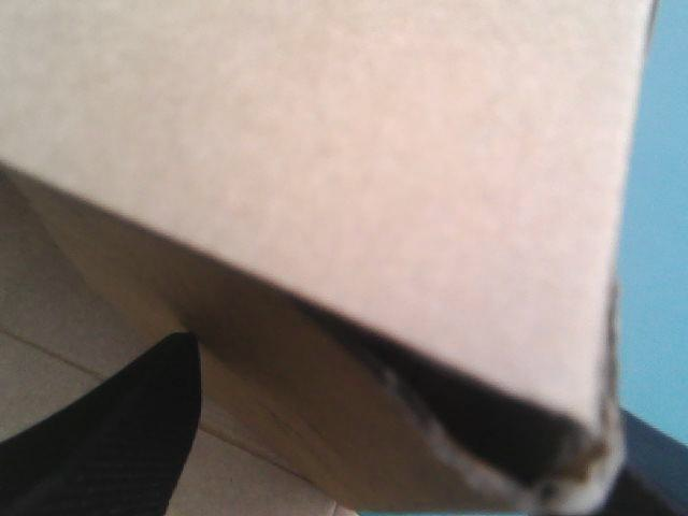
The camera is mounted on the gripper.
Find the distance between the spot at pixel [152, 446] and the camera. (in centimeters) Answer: 9.6
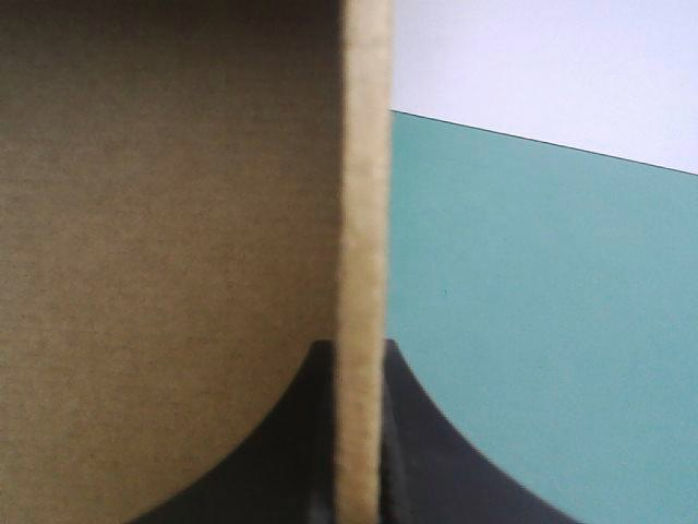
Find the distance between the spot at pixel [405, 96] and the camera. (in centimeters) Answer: 65.2
